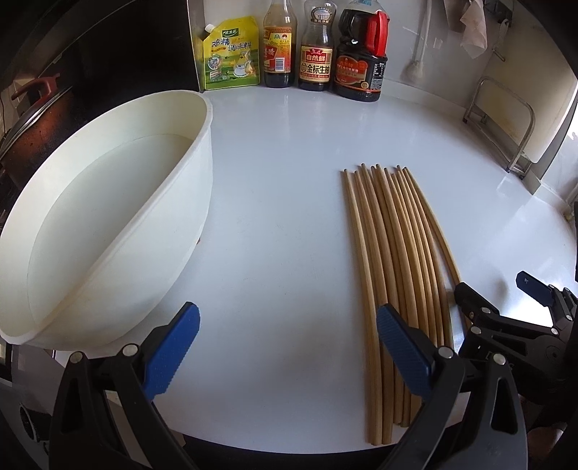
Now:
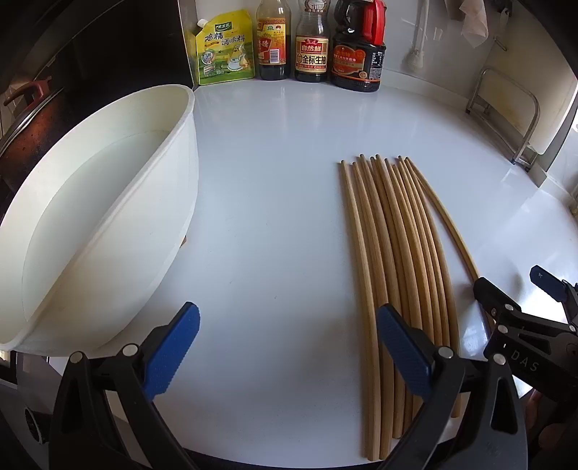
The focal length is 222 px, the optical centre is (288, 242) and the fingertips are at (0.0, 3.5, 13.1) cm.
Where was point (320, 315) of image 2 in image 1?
[325, 312]
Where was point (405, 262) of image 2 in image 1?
[402, 265]
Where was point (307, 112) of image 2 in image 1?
[310, 120]
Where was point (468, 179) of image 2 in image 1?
[462, 188]
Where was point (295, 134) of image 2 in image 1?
[299, 142]
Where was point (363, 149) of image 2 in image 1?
[364, 159]
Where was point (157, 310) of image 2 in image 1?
[167, 308]
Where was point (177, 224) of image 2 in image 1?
[195, 225]
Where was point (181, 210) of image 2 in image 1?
[199, 212]
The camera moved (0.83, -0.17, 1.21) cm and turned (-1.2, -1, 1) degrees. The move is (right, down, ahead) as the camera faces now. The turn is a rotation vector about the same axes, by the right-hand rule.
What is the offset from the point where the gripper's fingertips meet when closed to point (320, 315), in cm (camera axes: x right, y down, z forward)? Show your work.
Same point in image 1: (325, 312)
Lens distortion: small
Corrected for the turn = (325, 312) rotated by (1.2, 1, -1) degrees = (330, 306)
Parallax in x = 330 - 320 = 10 px
Pixels from centre = 330 - 288 = 42 px
Depth = (focal length × move right - pixels from centre × move ahead) / parallax = (222 × 0.83 - 42 × 1.21) / 10 = (184.26 - 50.82) / 10 = 133.44 / 10 = 13.3 cm
Right of the camera ≈ 2.0 cm
Down from the camera ≈ 4.6 cm
Offset = (right, down, depth) - fingertips = (2.0, 4.6, 13.3) - (0.0, 3.5, 13.1) = (2.0, 1.1, 0.2) cm
Is that point where the fingertips would close? maybe
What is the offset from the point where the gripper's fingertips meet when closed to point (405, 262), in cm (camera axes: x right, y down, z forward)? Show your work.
Same point in image 1: (402, 265)
Lens distortion: too large to triangulate
Estimated depth ≈ 13.6 cm
Right of the camera ≈ 8.0 cm
Down from the camera ≈ 1.4 cm
Offset = (right, down, depth) - fingertips = (8.0, 1.4, 13.6) - (0.0, 3.5, 13.1) = (8.0, -2.1, 0.5) cm
Is that point where the fingertips would close? no
